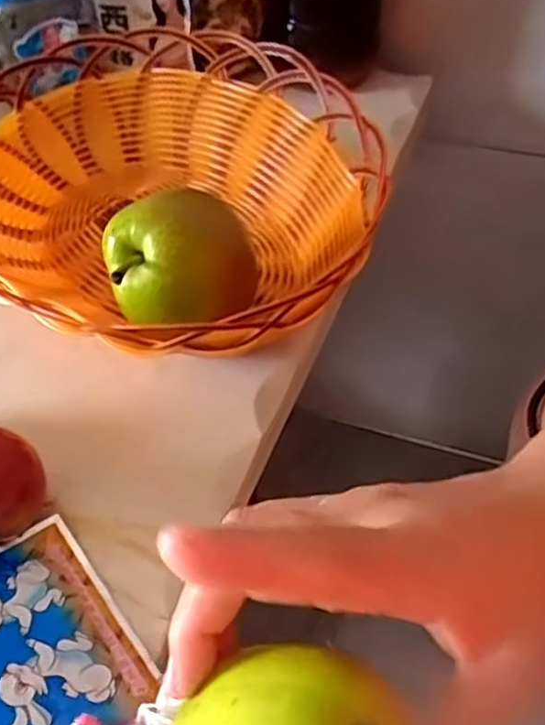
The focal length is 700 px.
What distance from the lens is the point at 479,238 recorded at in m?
0.712

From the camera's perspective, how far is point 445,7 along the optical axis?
0.569 m

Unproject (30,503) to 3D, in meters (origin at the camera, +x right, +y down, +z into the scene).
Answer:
(-0.102, 0.061, 0.281)

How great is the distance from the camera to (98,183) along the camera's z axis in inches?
17.88

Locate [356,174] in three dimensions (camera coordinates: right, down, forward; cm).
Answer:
(3.9, -8.8, 36.5)

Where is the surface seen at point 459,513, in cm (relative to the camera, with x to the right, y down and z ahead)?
(5.2, 4.5, 19.6)

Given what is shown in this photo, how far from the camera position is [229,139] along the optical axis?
1.422 ft

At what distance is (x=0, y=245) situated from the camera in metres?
0.390

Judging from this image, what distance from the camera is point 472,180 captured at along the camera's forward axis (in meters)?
0.649

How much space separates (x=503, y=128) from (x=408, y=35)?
104 mm

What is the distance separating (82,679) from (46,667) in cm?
1.4

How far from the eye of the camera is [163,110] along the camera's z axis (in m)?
0.445

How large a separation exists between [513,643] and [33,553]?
19.5cm

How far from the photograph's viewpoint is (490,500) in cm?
20.8

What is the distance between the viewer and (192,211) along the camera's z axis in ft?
1.016

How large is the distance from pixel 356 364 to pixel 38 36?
50.9cm
